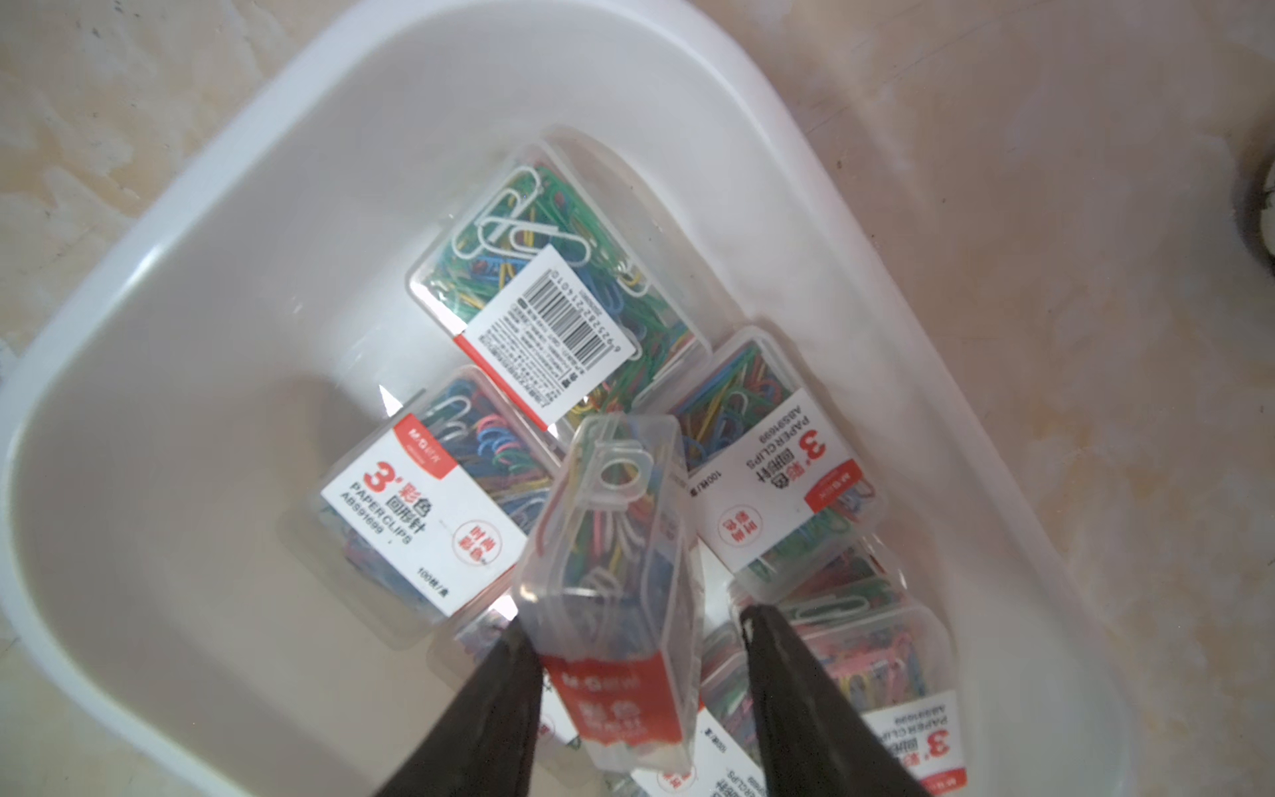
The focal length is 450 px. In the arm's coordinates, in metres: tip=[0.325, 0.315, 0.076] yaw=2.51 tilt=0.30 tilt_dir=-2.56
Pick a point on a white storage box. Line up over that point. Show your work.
White storage box: at (206, 374)
Going straight down, the gripper lands at: (644, 647)
Error right in the image ≈ -0.099 m
Error up in the image ≈ 0.052 m
Image right, in the arm's axes = (cos(yaw), sin(yaw)) = (cos(2.51), sin(2.51)) = (-0.807, 0.590)
Image up, in the arm's axes = (-sin(yaw), cos(yaw)) = (-0.590, -0.807)
Move = error right × image right + error up × image up = -0.099 × (-0.807, 0.590) + 0.052 × (-0.590, -0.807) = (0.049, -0.100) m
Goal = tip + move = (0.325, 0.315) + (0.049, -0.100) = (0.374, 0.215) m
Distance to move = √(0.049² + (-0.100)²) = 0.111 m
Lined up before the move (within 0.02 m)? 0.111 ≥ 0.02, so no
